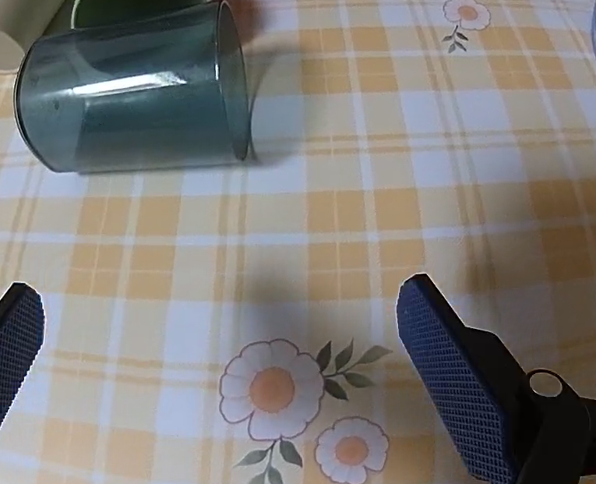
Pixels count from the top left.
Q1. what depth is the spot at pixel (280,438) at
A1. 6.7 in

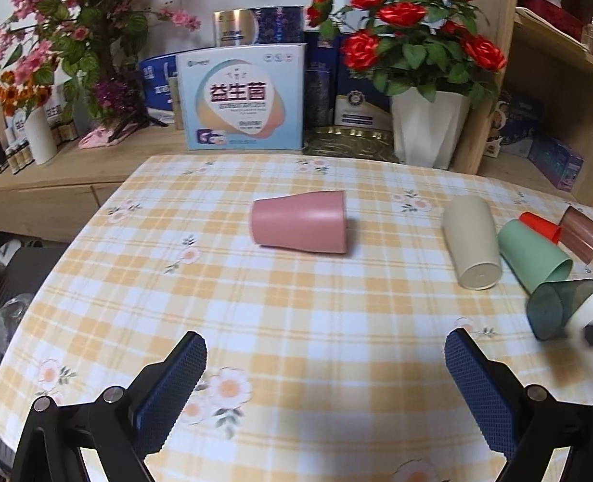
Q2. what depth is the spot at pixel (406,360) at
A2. 9.5 in

